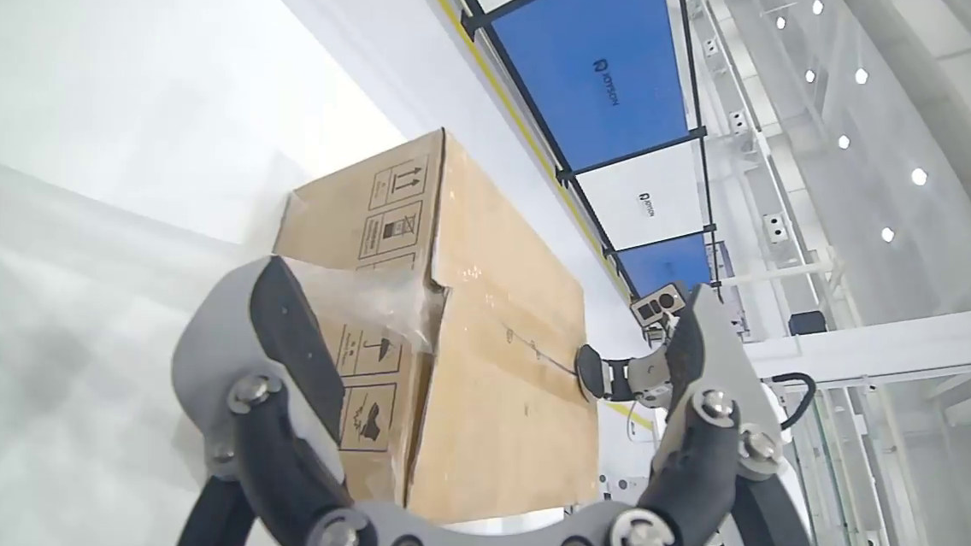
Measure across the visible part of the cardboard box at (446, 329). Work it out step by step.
Actual span ≈ 25.8 cm
Opposite edges: (391, 151), (504, 514)
Apparent span = √((504 − 391)² + (514 − 151)²) = 380 px
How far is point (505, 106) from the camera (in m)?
2.650
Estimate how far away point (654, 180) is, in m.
3.541
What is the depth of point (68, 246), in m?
0.218
